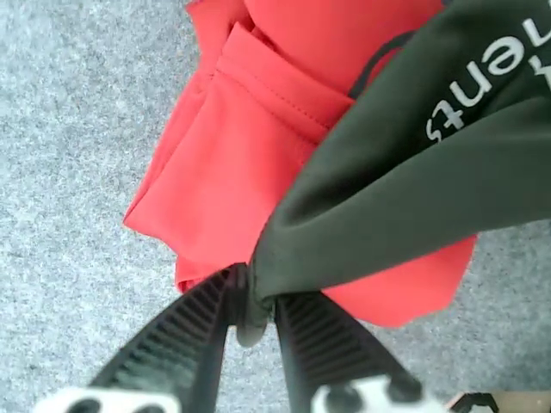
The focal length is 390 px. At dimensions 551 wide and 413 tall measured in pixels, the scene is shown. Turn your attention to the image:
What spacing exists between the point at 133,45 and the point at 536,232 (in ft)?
0.738

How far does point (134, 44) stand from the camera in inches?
7.48

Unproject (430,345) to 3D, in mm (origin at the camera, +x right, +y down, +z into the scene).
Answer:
(90, 79, 225)

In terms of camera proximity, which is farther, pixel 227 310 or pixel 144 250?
pixel 144 250

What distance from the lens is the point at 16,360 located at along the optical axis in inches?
10.06

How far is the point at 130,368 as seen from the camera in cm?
8.3

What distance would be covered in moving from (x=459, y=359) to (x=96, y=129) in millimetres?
239

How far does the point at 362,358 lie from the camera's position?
87 millimetres

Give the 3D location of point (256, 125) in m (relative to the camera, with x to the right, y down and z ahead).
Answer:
(-0.007, -0.033, 0.156)

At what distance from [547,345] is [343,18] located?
0.690 feet

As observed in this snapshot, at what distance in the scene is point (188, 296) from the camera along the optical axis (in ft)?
0.365

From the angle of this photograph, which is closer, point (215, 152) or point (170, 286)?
point (215, 152)

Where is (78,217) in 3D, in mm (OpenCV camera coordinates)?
(-111, 5, 222)

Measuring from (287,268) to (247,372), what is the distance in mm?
152

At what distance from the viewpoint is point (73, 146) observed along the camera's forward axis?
209 mm

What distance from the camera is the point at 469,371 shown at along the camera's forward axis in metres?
0.226

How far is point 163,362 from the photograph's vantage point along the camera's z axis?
85 mm

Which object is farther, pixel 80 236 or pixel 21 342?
pixel 21 342

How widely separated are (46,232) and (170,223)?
4.07 inches

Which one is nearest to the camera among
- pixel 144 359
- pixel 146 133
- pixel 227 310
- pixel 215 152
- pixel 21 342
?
pixel 144 359

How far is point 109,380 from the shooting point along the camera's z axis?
79 millimetres

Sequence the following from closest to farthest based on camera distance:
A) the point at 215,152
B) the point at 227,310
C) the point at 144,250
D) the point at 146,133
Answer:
the point at 227,310, the point at 215,152, the point at 146,133, the point at 144,250

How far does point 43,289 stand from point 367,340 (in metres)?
0.219
